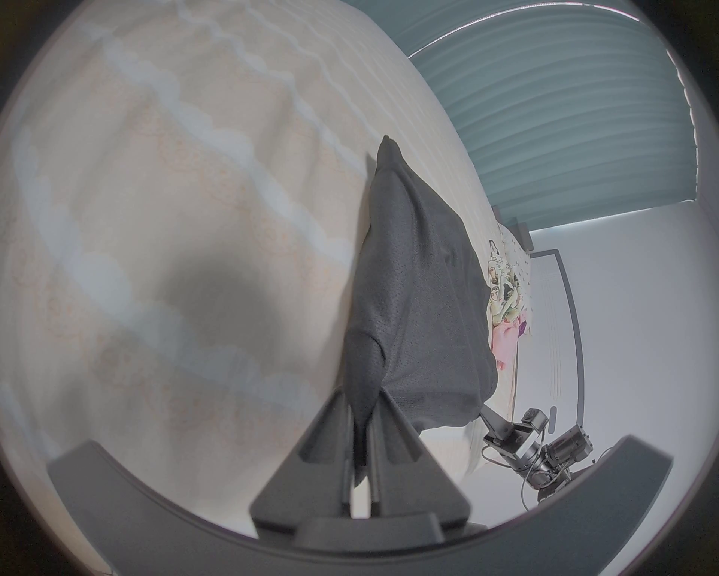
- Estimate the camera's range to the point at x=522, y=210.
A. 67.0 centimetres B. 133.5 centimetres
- B
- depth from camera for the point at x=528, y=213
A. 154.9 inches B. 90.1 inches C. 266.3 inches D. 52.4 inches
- D
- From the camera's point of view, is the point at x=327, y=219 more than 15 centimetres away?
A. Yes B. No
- B
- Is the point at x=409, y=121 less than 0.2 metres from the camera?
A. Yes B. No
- B
